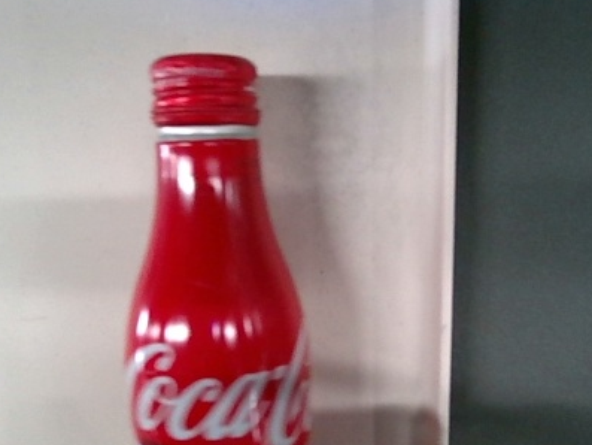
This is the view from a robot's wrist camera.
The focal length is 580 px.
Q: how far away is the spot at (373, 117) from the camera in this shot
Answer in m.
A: 0.18 m
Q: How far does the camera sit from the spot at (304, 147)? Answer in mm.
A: 186 mm
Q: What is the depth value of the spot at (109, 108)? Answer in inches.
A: 8 in
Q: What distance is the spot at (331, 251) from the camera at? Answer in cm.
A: 19 cm
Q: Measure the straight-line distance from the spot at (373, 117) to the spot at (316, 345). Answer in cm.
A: 8 cm
